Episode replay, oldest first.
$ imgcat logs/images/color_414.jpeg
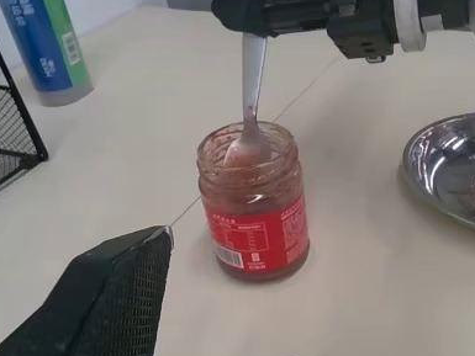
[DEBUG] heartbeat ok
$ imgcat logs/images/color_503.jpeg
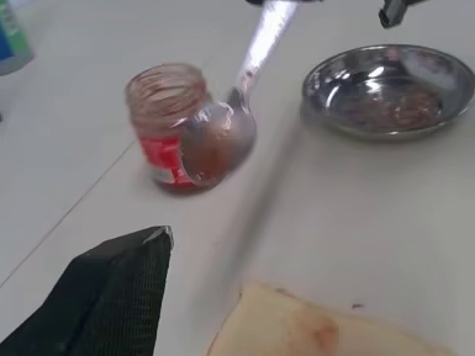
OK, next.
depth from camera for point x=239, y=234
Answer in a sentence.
It's about 0.333 metres away.
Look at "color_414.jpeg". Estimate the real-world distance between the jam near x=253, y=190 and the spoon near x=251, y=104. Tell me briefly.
Just about 0.056 metres.
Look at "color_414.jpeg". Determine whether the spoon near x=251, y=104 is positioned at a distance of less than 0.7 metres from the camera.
yes
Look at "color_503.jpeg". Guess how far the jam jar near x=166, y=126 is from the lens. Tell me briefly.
Close to 0.352 metres.
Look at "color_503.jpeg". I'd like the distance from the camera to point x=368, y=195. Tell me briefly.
About 0.341 metres.
